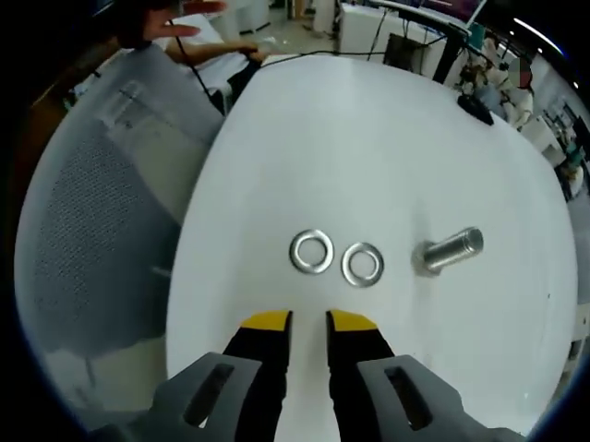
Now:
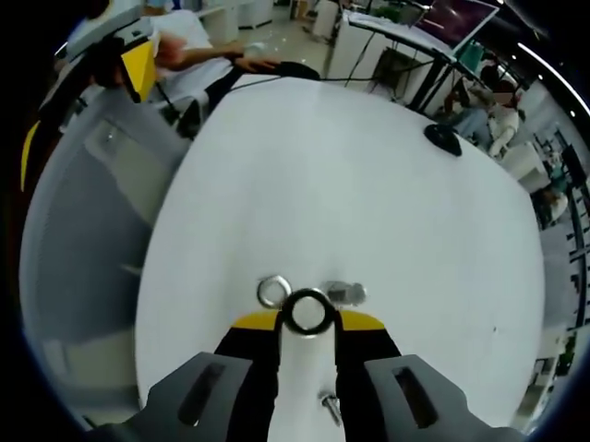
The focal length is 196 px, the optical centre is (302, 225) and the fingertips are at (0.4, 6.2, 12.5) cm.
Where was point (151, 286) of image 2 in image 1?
[181, 287]
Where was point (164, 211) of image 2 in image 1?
[197, 193]
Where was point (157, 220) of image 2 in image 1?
[188, 207]
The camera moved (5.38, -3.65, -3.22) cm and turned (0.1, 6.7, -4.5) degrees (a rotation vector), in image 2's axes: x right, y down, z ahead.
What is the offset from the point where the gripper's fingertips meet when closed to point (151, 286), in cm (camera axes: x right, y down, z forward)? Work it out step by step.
In image 1: (181, 287)
Lens distortion: too large to triangulate
Depth by eye ≈ 17.1 cm
Right of the camera ≈ -17.6 cm
Down from the camera ≈ 7.2 cm
From the fingertips = (right, down, depth) - fingertips = (-17.6, 7.2, 17.1) - (0.4, 6.2, 12.5) = (-18.0, 1.0, 4.6) cm
Between the fingers? no
